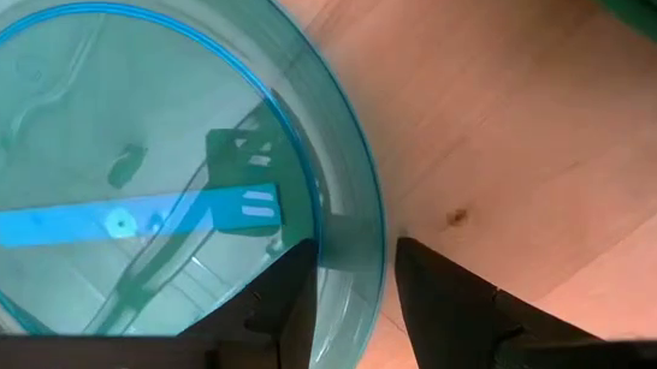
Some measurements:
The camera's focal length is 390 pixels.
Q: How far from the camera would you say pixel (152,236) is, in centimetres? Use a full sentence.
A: The distance between the lens and pixel (152,236) is 11 cm.
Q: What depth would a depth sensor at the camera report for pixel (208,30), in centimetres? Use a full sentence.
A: Seen from the camera, pixel (208,30) lies at a depth of 9 cm.
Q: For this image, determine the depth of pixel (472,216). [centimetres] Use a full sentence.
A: Pixel (472,216) is at a depth of 10 cm.
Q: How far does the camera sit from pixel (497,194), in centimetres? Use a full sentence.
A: Pixel (497,194) sits 10 cm from the camera.
